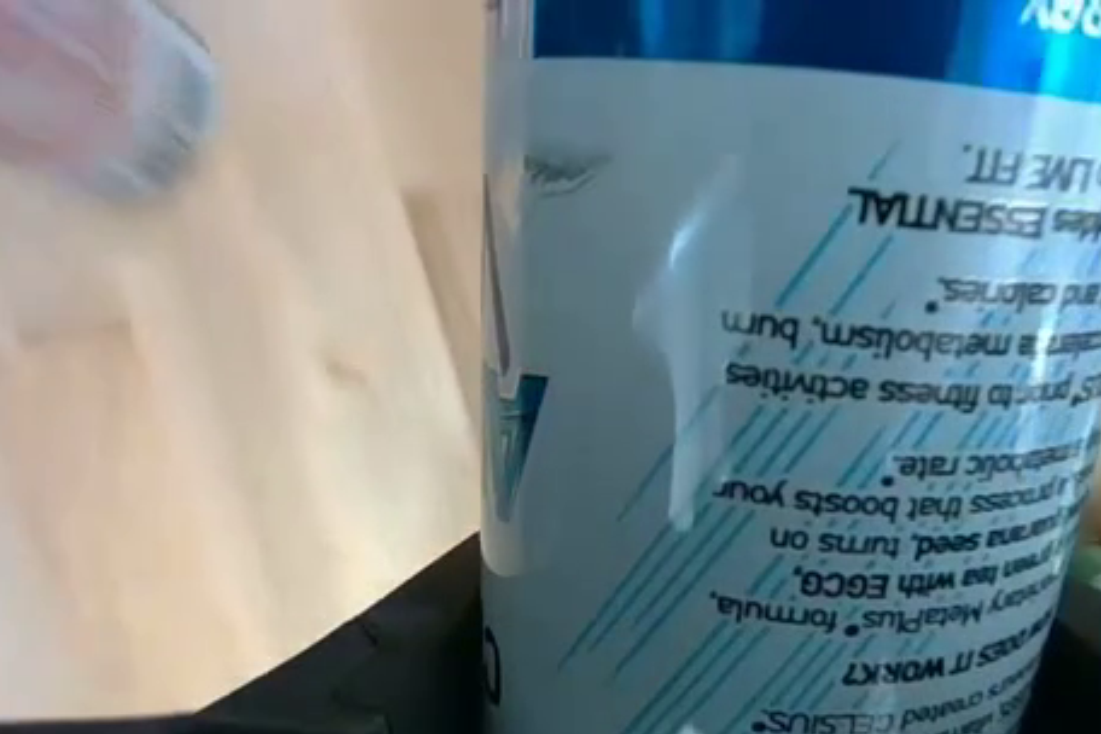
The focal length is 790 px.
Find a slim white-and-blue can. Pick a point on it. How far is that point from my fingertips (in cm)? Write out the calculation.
Where the fingertips would meet: at (744, 558), depth ≈ 10.9 cm
Slim white-and-blue can: at (826, 191), depth ≈ 5.0 cm
Ahead = object depth - fingertip depth = 5.0 - 10.9 = -5.9 cm
Right of the fingertips ≈ 0.0 cm
Down from the fingertips ≈ -3.4 cm
Distance = √(ahead² + right² + down²) = √((-5.9)² + 0.0² + (-3.4)²) = 6.8 cm
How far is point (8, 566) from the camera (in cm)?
23.2
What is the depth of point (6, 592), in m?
0.23
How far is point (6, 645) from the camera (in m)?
0.23
